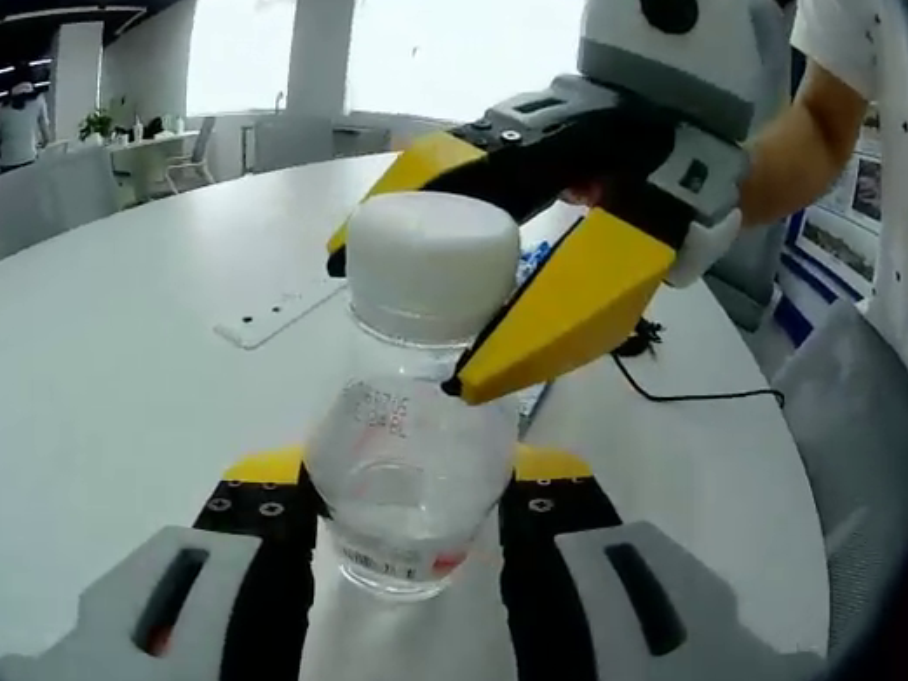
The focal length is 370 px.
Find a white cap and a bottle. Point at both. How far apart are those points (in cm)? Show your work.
White cap: at (429, 255), depth ≈ 6.2 cm
Bottle: at (410, 465), depth ≈ 7.5 cm
Offset in the image plane ≈ 4.6 cm
Depth offset = 7.5 - 6.2 = 1.3 cm
Total distance = √(offset in the image plane² + depth offset²) = √(4.6² + 1.3²) = 4.8 cm
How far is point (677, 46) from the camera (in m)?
0.078
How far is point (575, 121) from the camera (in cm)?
10.3
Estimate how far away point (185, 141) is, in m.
2.710
